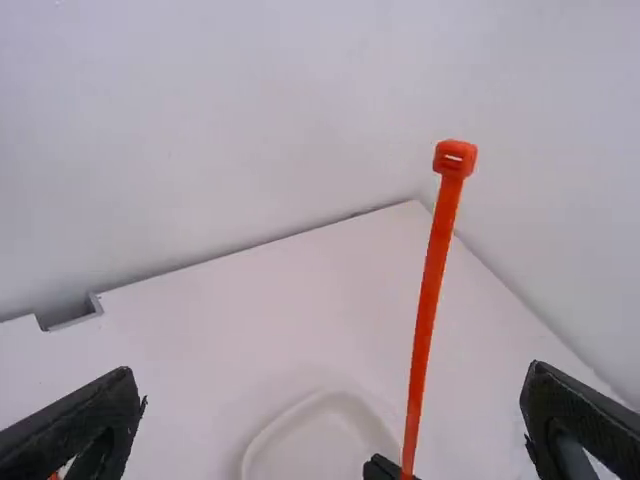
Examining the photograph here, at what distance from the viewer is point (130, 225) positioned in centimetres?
47.2

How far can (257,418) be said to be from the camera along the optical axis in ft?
1.538

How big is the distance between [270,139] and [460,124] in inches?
20.89

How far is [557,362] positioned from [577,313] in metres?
0.115

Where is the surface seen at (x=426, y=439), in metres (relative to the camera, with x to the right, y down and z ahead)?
(0.137, 0.274, 0.543)

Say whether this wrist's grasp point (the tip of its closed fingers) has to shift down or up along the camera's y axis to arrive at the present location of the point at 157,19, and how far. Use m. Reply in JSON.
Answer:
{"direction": "up", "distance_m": 0.226}

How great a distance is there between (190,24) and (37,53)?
12.4cm

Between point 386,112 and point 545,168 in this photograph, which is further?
point 545,168

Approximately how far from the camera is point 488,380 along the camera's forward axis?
670mm

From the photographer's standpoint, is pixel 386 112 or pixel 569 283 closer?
pixel 386 112

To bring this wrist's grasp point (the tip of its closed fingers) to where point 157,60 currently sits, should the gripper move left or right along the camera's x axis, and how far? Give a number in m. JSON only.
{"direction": "left", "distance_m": 0.157}

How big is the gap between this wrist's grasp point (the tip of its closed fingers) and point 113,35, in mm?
351

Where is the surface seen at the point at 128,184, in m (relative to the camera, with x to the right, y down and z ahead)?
(-0.221, -0.065, 0.428)

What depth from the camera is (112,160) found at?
395 mm

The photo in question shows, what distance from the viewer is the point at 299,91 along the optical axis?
19.52 inches

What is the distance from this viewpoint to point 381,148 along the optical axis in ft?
2.386

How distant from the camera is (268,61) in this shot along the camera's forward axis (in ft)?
1.417

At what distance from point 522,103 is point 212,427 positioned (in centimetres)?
80.5

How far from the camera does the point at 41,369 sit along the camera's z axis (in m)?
0.411

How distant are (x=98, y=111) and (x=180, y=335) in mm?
282

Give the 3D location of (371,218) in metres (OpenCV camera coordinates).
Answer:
(0.095, -0.056, 0.866)

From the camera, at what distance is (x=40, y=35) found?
0.287m

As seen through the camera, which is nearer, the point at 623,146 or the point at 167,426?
the point at 167,426

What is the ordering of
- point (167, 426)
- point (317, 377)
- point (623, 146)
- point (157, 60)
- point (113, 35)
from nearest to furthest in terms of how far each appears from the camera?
1. point (113, 35)
2. point (157, 60)
3. point (167, 426)
4. point (317, 377)
5. point (623, 146)

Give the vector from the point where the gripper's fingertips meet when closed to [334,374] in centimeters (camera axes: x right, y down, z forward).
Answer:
(0.8, 15.1, 45.9)

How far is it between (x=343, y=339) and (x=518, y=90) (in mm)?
618

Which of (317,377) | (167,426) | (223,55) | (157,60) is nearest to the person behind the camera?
(157,60)
